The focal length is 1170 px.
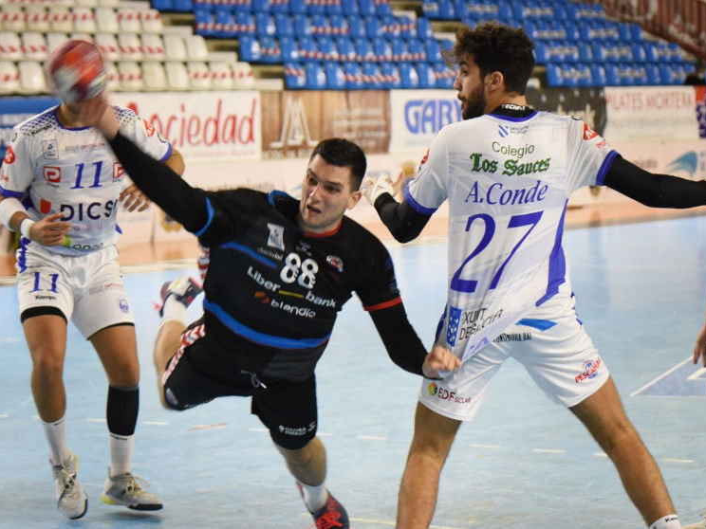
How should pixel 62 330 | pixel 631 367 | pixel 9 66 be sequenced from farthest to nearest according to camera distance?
pixel 9 66, pixel 631 367, pixel 62 330

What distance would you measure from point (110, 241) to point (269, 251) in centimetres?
195

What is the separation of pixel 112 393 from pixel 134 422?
18 cm

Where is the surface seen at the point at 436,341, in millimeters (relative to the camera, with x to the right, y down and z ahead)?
(324, 302, 4564)

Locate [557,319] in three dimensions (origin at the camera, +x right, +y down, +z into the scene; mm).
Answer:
(764, 207, 4362)

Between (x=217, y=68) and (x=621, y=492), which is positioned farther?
(x=217, y=68)

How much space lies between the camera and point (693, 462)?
20.1 feet

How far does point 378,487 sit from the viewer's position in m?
5.84

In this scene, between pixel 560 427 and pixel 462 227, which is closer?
pixel 462 227

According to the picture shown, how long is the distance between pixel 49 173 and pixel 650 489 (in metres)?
3.24

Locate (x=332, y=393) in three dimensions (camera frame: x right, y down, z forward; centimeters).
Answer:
(-14, 89, 806)

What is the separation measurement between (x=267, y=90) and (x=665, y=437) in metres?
14.9

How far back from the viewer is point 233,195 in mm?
4359

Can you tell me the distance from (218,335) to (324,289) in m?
0.47

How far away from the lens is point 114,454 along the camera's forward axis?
18.7ft

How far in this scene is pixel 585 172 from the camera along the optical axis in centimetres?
444

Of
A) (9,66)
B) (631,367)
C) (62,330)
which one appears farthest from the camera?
(9,66)

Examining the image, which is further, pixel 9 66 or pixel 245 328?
pixel 9 66

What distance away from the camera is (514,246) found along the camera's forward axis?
4.32m

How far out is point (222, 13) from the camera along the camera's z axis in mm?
22316

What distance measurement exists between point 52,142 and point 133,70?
13880mm

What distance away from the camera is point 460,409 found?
4.36m

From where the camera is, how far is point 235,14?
895 inches
